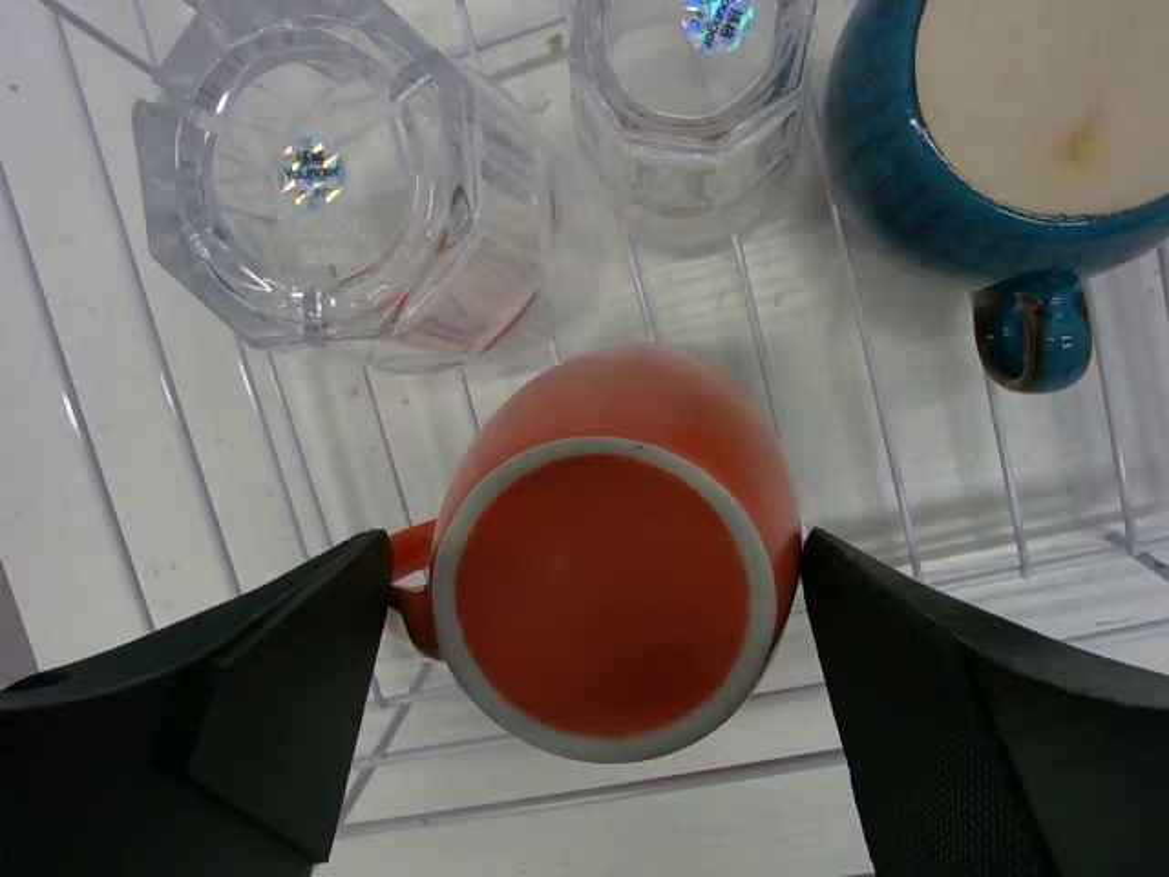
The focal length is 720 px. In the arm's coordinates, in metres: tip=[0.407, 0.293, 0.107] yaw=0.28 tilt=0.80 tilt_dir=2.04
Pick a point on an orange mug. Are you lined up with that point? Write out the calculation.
Orange mug: at (612, 612)
Where the gripper would land if it went straight down: (592, 536)
Error right in the image ≈ 0.010 m
Error up in the image ≈ -0.006 m
Image right, in the arm's axes = (cos(yaw), sin(yaw)) = (cos(0.28), sin(0.28)) = (0.961, 0.276)
Image up, in the arm's axes = (-sin(yaw), cos(yaw)) = (-0.276, 0.961)
Move = error right · image right + error up · image up = 0.010 · (0.961, 0.276) + (-0.006) · (-0.276, 0.961) = (0.011, -0.003) m
New position = tip + move = (0.407, 0.293) + (0.011, -0.003) = (0.418, 0.290) m
Length of the move = √(0.011² + (-0.003)²) = 0.011 m
Lined up (within 0.02 m)? 0.011 < 0.02, so yes
